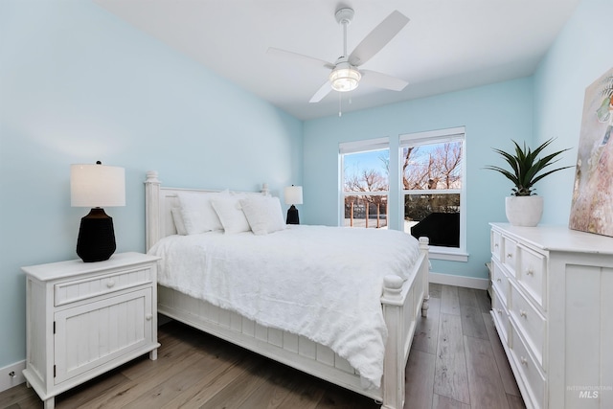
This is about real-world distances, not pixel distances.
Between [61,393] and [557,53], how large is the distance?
4.54 meters

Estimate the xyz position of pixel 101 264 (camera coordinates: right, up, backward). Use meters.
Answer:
(-1.32, -0.39, -1.64)

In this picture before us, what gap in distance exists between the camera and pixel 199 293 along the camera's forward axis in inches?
72.6

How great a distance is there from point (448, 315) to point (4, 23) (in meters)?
4.07

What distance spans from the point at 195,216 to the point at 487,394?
2486 millimetres

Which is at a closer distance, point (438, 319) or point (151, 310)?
point (151, 310)

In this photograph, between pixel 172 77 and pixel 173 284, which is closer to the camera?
pixel 173 284

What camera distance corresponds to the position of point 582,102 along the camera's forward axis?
1897mm

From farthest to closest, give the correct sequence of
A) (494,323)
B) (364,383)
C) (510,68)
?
(510,68)
(494,323)
(364,383)

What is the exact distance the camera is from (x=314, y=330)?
1357mm

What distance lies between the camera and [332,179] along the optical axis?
448 centimetres

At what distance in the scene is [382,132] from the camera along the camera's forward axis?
13.0 ft

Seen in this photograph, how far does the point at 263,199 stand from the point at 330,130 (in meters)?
2.32

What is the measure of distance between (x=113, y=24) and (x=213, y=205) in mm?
1692

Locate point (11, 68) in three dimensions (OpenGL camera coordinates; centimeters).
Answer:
(-185, 85, -160)

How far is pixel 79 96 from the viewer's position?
1907 mm

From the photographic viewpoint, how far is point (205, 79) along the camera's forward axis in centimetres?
288

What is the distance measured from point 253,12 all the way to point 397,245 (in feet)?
7.05

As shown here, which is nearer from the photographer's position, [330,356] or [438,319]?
[330,356]

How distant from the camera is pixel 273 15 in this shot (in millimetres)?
2086

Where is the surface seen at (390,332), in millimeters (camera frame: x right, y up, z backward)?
(404, -619, -1230)

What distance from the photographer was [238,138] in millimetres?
3338

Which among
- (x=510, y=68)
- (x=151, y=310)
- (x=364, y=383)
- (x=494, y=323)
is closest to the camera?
(x=364, y=383)
